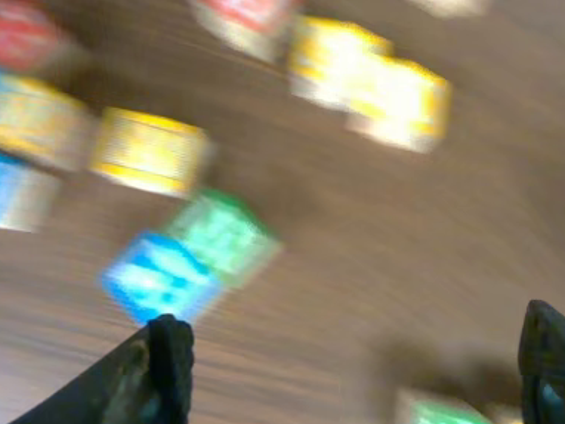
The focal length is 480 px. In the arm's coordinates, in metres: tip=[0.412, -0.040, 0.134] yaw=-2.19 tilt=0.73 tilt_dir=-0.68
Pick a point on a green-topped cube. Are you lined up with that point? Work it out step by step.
Green-topped cube: pixel (215, 226)
Going straight down, the gripper lands at: (320, 319)
Gap right in the picture ~ -0.047 m
Gap up in the picture ~ 0.039 m
Picture right, in the arm's axes = (cos(yaw), sin(yaw)) = (cos(-2.19), sin(-2.19)) = (-0.580, -0.814)
Picture up, in the arm's axes = (-sin(yaw), cos(yaw)) = (0.814, -0.580)
Move = gap right * picture right + gap up * picture up = -0.047 * (-0.580, -0.814) + 0.039 * (0.814, -0.580) = (0.059, 0.016) m
New position = tip + move = (0.412, -0.040) + (0.059, 0.016) = (0.471, -0.024) m
Distance to move = sqrt(0.059**2 + 0.016**2) = 0.061 m
Lined up (within 0.02 m)? 0.061 >= 0.02, so no
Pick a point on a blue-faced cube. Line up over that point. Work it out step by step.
Blue-faced cube: pixel (158, 284)
Going straight down, the gripper lands at: (320, 319)
Gap right in the picture ~ -0.069 m
Gap up in the picture ~ 0.014 m
Picture right, in the arm's axes = (cos(yaw), sin(yaw)) = (cos(-2.19), sin(-2.19)) = (-0.580, -0.814)
Picture up, in the arm's axes = (-sin(yaw), cos(yaw)) = (0.814, -0.580)
Move = gap right * picture right + gap up * picture up = -0.069 * (-0.580, -0.814) + 0.014 * (0.814, -0.580) = (0.051, 0.048) m
New position = tip + move = (0.412, -0.040) + (0.051, 0.048) = (0.463, 0.008) m
Distance to move = sqrt(0.051**2 + 0.048**2) = 0.070 m
Lined up before moving (within 0.02 m)? 0.070 >= 0.02, so no
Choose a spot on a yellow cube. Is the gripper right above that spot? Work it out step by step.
Yellow cube: pixel (153, 148)
Going straight down, the gripper lands at: (320, 319)
Gap right in the picture ~ -0.077 m
Gap up in the picture ~ 0.074 m
Picture right, in the arm's axes = (cos(yaw), sin(yaw)) = (cos(-2.19), sin(-2.19)) = (-0.580, -0.814)
Picture up, in the arm's axes = (-sin(yaw), cos(yaw)) = (0.814, -0.580)
Move = gap right * picture right + gap up * picture up = -0.077 * (-0.580, -0.814) + 0.074 * (0.814, -0.580) = (0.105, 0.020) m
New position = tip + move = (0.412, -0.040) + (0.105, 0.020) = (0.517, -0.020) m
Distance to move = sqrt(0.105**2 + 0.020**2) = 0.107 m
Lined up (within 0.02 m)? 0.107 >= 0.02, so no
